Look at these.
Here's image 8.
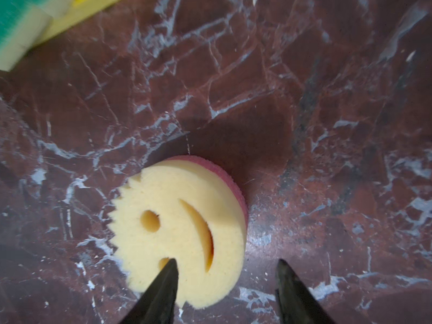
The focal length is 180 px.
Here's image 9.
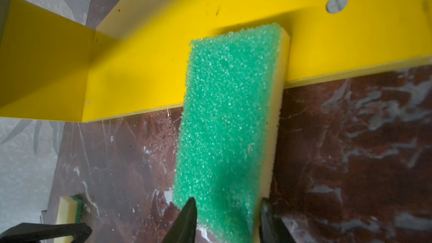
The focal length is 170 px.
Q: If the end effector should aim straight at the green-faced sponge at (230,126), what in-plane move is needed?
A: right 0.4 centimetres; up 3.5 centimetres
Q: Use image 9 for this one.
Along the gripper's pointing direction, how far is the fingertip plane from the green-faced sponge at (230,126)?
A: approx. 2.2 centimetres
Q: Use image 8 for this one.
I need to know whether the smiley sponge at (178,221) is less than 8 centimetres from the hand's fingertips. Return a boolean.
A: true
